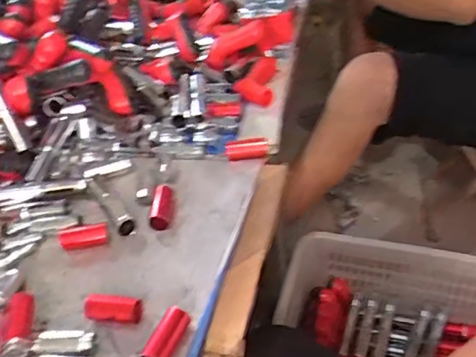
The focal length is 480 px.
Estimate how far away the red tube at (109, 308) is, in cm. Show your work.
Edge pixels: (84, 305), (142, 311)
Actual size ≈ 6.7 cm
Size in the image = sqrt((142 - 84)^2 + (311 - 305)^2) = 58 px
Distance = focal length * actual size / size in the image = 480 * 6.7 / 58 = 55.4 cm
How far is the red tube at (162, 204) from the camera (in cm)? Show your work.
Edge pixels: (165, 184), (158, 230)
Actual size ≈ 6.5 cm
Size in the image = sqrt((165 - 158)^2 + (230 - 184)^2) = 47 px
Distance = focal length * actual size / size in the image = 480 * 6.5 / 47 = 66.4 cm
